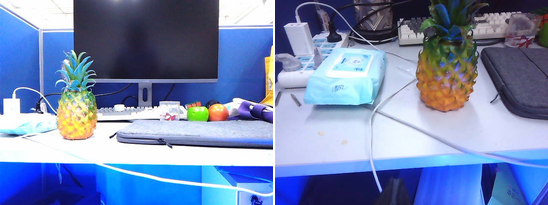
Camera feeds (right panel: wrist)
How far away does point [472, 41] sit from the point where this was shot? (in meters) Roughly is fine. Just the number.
0.29
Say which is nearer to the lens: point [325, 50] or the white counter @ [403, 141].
white counter @ [403, 141]
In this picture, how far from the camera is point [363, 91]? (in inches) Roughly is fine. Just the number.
13
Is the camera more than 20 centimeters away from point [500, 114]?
yes
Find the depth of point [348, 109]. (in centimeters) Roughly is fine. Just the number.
35
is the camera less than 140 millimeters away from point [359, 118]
no
